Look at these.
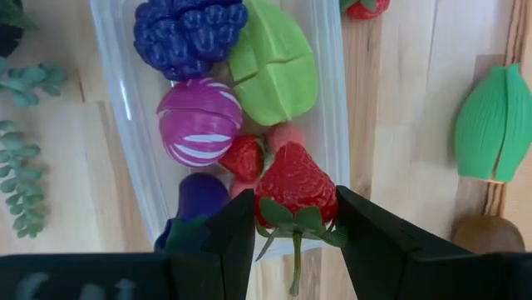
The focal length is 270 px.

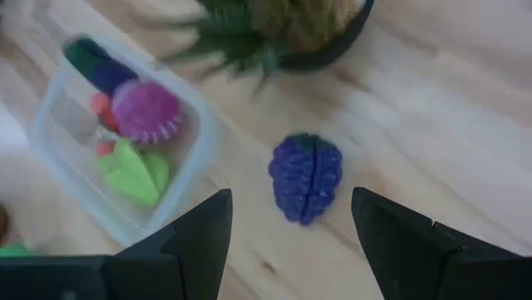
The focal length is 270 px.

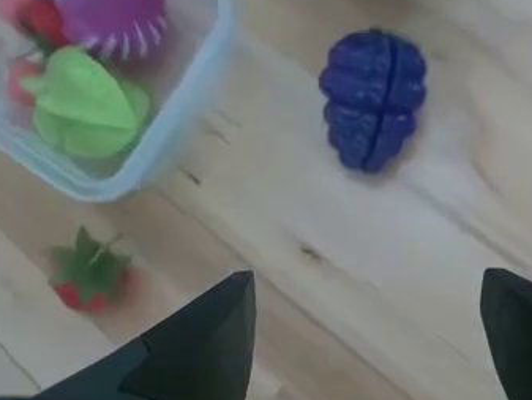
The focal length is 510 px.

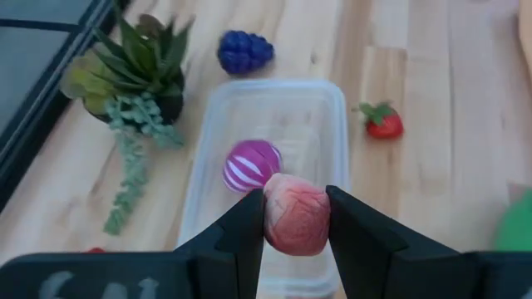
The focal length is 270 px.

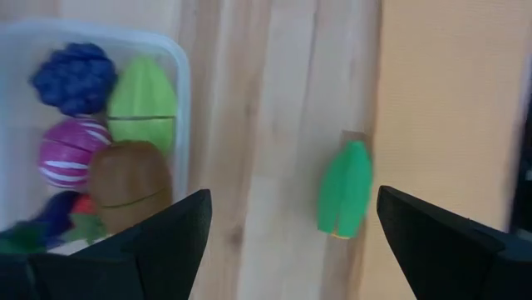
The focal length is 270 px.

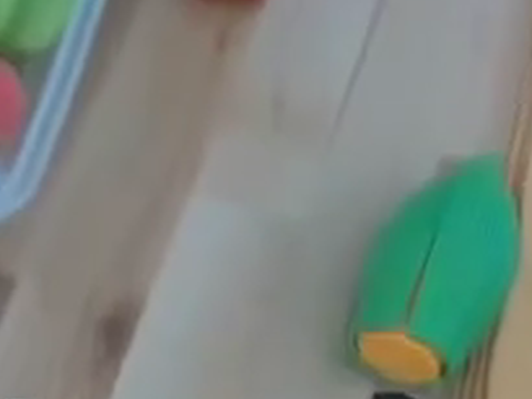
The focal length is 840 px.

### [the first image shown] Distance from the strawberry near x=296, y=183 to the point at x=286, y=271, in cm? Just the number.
16.9

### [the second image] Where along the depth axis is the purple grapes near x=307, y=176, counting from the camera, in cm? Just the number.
16.5

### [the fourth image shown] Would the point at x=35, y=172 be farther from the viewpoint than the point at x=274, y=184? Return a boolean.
true

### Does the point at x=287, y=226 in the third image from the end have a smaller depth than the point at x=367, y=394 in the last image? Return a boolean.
true

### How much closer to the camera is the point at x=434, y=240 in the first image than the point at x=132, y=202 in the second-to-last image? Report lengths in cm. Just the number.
10.0

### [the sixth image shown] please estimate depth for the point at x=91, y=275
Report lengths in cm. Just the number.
28.6

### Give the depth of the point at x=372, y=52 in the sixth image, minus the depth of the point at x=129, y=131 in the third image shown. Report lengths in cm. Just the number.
11.5

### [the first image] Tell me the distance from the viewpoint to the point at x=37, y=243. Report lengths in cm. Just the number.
19.4

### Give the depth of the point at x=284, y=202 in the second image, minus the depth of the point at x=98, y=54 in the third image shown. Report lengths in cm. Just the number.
-8.9

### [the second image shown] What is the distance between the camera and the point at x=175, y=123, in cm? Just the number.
23.1

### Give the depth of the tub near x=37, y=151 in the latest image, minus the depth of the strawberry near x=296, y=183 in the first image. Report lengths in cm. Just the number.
14.8

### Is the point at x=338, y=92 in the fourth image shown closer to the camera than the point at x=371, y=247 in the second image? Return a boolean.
false

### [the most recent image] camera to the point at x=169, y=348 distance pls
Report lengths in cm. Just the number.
28.6

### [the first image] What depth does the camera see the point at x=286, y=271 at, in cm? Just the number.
23.4

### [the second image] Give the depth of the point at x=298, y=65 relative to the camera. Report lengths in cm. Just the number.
16.8

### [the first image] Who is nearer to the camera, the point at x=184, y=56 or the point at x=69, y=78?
point at x=184, y=56

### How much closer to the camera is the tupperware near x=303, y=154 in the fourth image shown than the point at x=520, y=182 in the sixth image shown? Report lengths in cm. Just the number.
7.7

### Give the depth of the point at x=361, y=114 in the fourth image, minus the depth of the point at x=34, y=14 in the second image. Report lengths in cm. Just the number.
-7.6

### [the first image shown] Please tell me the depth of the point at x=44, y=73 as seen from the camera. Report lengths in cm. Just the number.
14.7

